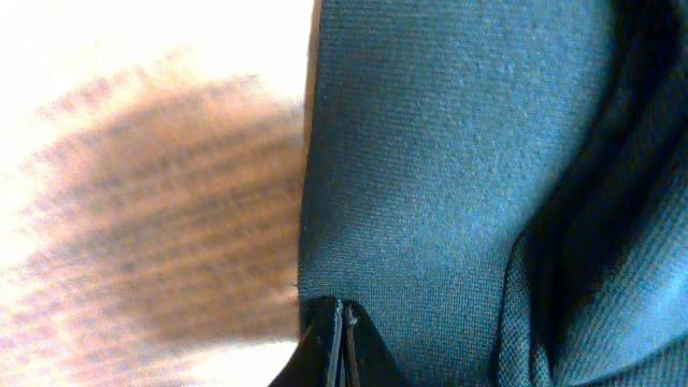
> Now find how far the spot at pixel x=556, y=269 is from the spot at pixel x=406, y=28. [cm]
7.7 cm
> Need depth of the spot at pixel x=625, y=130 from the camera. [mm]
89 mm
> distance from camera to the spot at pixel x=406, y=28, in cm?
8.5 cm
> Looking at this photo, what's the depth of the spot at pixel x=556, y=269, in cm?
9.7 cm
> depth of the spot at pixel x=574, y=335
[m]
0.094 m
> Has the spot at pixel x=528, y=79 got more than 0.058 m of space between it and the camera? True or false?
true
